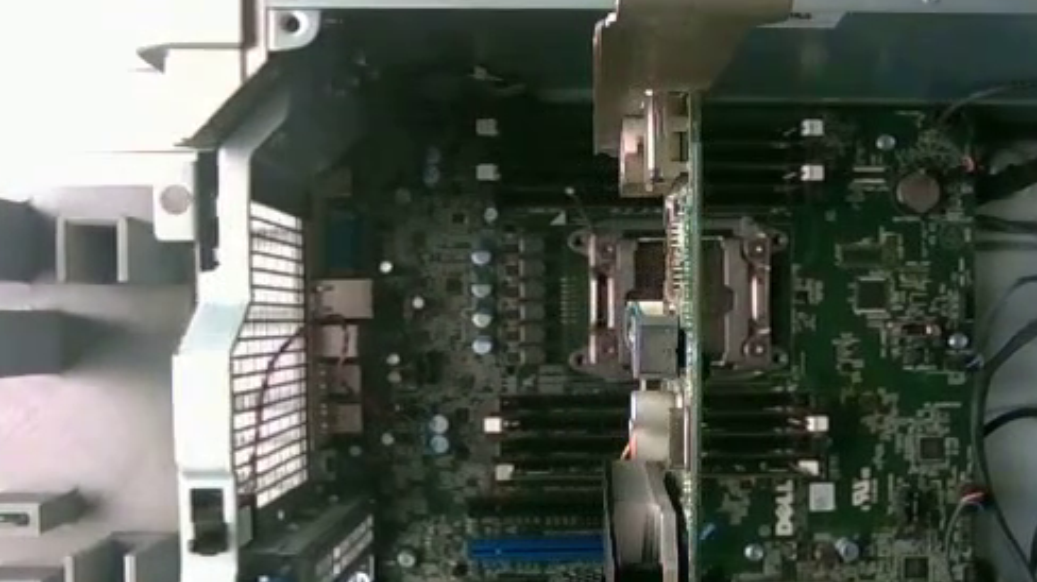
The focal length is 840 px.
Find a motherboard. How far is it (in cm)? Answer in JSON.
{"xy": [487, 260], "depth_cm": 38.4}
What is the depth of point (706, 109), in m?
0.39
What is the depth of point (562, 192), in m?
0.39
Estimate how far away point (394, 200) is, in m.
0.39
